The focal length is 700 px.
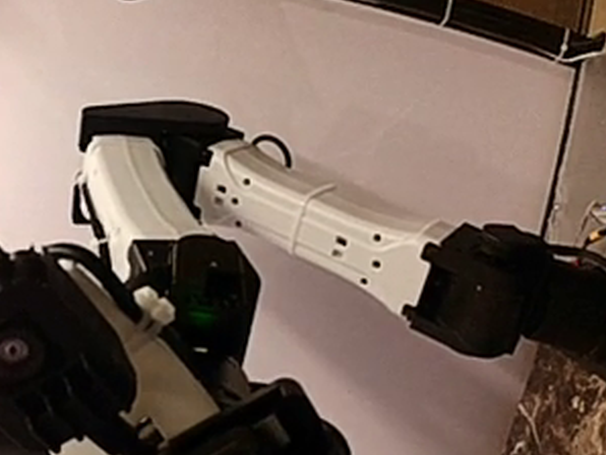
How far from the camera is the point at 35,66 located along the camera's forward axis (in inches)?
27.44

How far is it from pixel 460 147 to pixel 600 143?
5.97 inches

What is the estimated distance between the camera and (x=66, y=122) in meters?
0.700

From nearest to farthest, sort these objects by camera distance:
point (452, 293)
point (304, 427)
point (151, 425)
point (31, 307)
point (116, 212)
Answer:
1. point (31, 307)
2. point (304, 427)
3. point (151, 425)
4. point (116, 212)
5. point (452, 293)

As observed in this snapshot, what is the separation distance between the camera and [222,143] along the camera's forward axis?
1.745 ft

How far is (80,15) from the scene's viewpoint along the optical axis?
2.278 feet

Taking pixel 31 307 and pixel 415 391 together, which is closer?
pixel 31 307

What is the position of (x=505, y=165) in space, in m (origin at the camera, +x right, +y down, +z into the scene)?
(0.208, -0.066, 0.701)

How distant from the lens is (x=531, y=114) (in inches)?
27.49

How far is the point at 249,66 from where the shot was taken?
0.697 meters

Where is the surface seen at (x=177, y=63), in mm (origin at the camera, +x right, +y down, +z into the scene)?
(-126, -169, 697)

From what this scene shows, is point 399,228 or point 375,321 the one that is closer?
point 399,228

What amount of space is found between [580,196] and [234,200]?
1.052 feet

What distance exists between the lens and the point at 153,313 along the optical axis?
293 millimetres

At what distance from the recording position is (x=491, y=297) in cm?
44.2

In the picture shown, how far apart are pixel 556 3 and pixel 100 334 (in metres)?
0.671

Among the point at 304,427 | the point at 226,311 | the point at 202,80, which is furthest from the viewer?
the point at 202,80

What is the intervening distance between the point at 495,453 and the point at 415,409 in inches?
4.28

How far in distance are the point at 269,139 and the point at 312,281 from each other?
14.9cm

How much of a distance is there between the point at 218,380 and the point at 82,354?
0.378 feet

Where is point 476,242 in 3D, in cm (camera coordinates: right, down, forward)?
(11.6, 0.9, 45.8)

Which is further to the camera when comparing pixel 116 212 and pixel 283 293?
pixel 283 293

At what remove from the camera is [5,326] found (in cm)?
14.2
